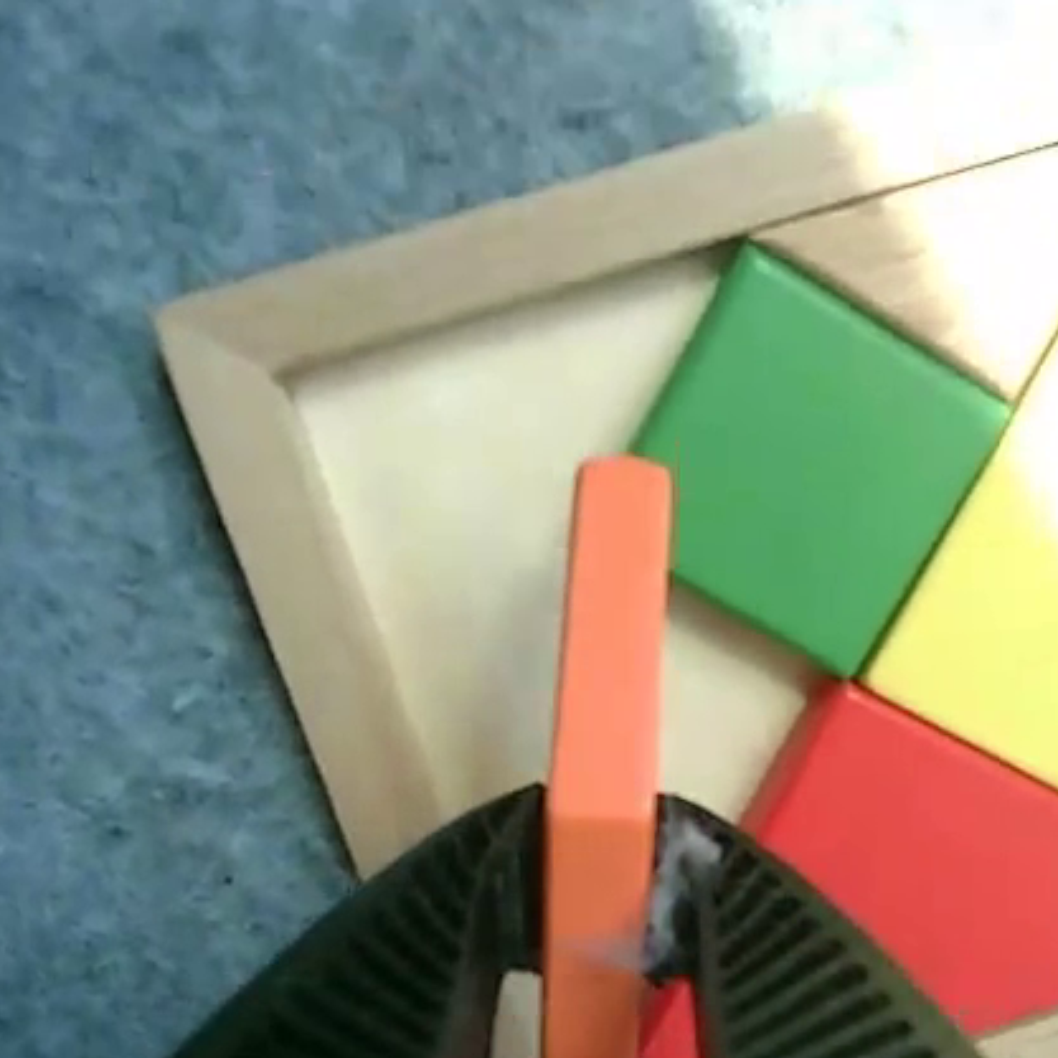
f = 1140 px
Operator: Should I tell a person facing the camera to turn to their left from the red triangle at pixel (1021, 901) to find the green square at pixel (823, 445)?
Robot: no
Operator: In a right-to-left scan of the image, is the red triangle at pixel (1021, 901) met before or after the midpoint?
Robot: before
